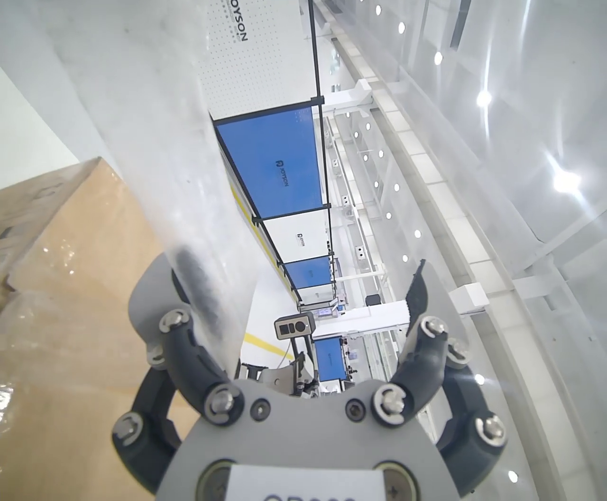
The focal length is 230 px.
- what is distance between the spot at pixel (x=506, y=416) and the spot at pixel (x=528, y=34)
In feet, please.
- 22.6 ft
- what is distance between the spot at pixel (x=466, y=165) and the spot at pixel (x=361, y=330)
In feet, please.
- 15.2 ft
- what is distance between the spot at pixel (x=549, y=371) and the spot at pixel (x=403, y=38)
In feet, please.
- 27.0 ft
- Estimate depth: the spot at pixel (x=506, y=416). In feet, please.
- 13.6 ft
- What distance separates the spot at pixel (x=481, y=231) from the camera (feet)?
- 16.4 ft
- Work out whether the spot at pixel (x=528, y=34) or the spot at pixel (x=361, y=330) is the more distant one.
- The spot at pixel (x=361, y=330)
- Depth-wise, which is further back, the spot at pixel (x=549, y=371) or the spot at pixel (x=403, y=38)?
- The spot at pixel (x=403, y=38)
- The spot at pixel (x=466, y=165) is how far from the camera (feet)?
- 16.5 ft
